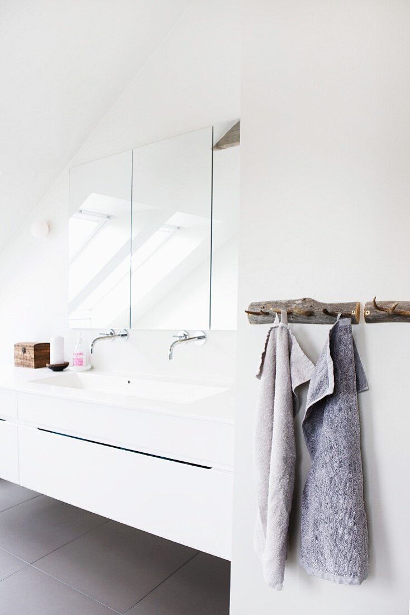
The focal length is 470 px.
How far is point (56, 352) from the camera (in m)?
2.53
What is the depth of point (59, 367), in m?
2.47
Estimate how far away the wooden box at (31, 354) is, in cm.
260.5
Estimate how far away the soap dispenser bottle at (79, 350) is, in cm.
250.2
